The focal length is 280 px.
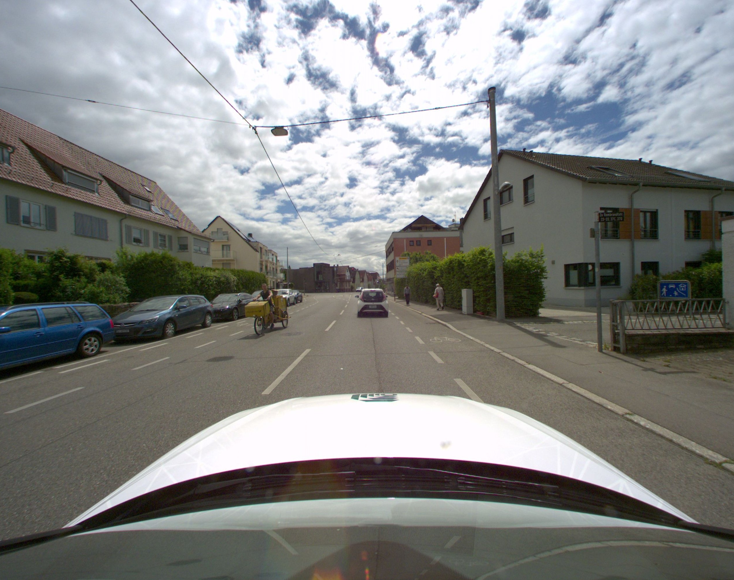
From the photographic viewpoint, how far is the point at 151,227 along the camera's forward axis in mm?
25588

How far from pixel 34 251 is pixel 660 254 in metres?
35.7

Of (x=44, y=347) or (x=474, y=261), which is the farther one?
(x=474, y=261)

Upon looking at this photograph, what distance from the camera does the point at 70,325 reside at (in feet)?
22.8

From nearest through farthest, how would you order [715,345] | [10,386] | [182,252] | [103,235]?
[10,386] → [715,345] → [103,235] → [182,252]

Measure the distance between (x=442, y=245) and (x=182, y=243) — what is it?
36432 millimetres

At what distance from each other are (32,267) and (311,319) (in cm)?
1287

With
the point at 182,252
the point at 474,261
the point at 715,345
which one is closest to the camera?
the point at 715,345

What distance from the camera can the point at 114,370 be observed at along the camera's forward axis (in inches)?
234

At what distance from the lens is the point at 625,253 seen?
14.8 meters

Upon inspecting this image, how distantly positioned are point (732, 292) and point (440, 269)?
42.6 ft

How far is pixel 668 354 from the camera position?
535cm

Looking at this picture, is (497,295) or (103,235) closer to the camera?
(497,295)

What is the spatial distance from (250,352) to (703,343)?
9926 millimetres

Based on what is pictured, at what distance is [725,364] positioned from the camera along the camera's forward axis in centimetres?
464

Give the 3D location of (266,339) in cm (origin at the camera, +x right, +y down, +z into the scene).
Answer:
(-315, 152, 889)

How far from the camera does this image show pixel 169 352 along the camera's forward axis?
773cm

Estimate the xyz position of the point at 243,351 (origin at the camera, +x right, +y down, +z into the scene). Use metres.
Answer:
(-3.10, 1.53, 7.16)

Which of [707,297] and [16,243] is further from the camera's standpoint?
[16,243]

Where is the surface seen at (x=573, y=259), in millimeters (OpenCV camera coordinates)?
(11103, -1595, 14952)

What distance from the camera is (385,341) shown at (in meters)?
7.93

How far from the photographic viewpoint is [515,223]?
62.8 ft

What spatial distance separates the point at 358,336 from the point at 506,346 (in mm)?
4134
